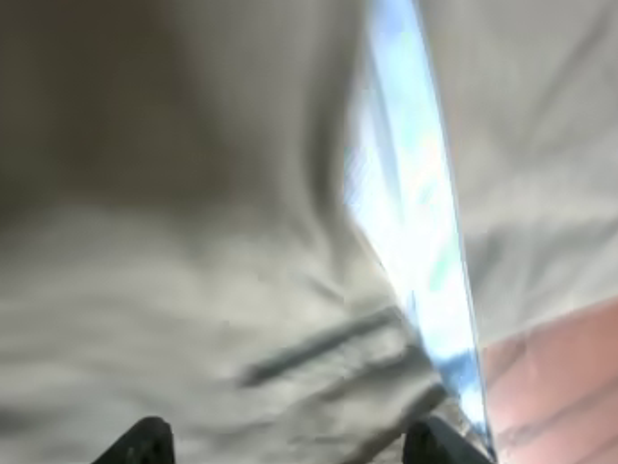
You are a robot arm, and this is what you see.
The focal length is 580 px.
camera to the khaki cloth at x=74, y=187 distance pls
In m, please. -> 0.178 meters
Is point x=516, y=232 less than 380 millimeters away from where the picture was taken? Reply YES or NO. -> YES
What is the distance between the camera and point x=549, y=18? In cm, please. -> 19.5 centimeters
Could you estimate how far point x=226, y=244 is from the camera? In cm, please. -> 18.8 centimeters
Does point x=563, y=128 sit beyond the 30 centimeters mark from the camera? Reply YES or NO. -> NO
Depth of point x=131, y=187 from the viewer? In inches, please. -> 7.1 inches
